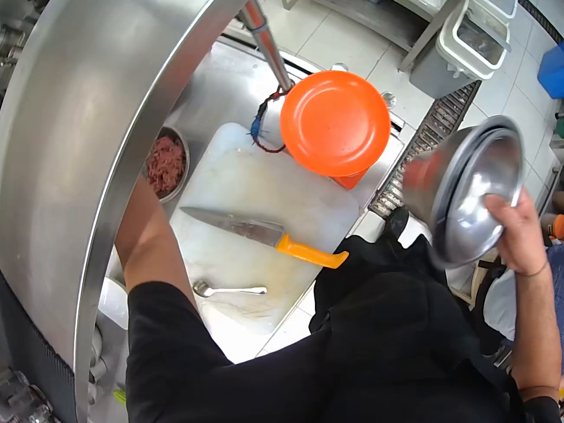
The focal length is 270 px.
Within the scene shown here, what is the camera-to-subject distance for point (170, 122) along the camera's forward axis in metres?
0.570

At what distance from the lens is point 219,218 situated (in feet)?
1.833

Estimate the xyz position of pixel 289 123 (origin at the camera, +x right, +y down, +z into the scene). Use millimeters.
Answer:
(11, -129, 377)

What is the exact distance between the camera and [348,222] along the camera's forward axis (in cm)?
52.8

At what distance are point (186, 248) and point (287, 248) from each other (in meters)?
0.241

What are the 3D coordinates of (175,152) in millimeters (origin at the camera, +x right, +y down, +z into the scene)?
(-229, -128, 533)

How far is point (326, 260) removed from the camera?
0.524 m

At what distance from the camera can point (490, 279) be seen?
31.73 inches

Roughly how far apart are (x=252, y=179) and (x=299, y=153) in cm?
17.7

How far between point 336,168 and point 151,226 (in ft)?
0.925

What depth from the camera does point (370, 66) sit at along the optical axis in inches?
49.62

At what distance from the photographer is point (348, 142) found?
35.7cm

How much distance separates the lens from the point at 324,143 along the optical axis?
0.362 meters

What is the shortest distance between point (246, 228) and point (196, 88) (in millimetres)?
351

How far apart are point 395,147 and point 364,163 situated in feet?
0.636

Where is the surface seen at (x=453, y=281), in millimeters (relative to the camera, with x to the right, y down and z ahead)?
(976, 393, 1261)

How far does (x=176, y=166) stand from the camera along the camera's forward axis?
541 millimetres
